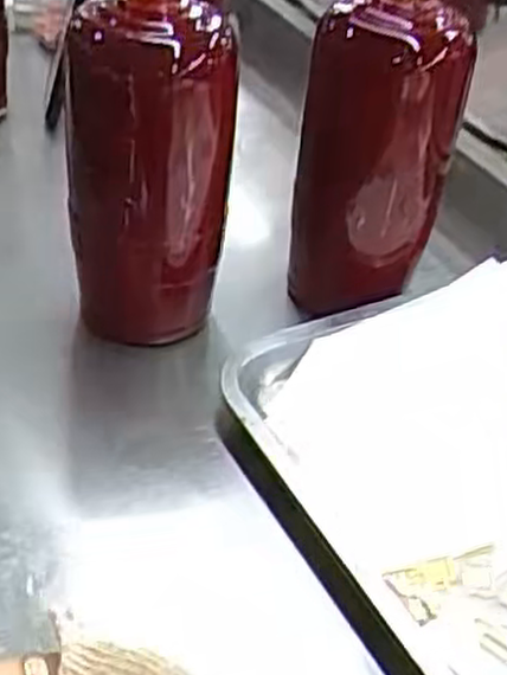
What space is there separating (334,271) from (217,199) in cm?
10.0

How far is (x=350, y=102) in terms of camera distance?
52.5 centimetres

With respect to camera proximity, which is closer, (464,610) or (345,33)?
(464,610)

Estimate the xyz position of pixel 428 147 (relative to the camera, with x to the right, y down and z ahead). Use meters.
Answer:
(0.097, -0.103, 0.541)

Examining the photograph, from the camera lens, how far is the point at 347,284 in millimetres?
581

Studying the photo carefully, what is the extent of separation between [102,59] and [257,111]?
360mm

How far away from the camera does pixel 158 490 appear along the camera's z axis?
449 mm

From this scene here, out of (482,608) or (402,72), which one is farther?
(402,72)

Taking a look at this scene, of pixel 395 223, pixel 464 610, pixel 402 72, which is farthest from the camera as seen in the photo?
pixel 395 223

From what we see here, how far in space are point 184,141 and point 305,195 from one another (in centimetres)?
10.6

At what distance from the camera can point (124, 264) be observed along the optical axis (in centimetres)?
50.3

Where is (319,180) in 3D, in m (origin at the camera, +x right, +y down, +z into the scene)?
(0.038, -0.088, 0.554)

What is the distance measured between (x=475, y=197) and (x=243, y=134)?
243 millimetres

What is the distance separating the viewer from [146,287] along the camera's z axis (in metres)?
0.513

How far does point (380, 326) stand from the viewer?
530 mm

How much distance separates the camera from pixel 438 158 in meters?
0.548

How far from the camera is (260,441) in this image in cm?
45.2

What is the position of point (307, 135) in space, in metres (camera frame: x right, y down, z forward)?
(0.030, -0.111, 0.549)

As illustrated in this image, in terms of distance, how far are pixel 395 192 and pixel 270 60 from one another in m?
0.470

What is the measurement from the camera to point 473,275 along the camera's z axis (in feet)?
1.838

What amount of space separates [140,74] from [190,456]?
182 mm

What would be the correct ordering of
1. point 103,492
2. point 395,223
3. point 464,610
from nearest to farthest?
point 464,610, point 103,492, point 395,223
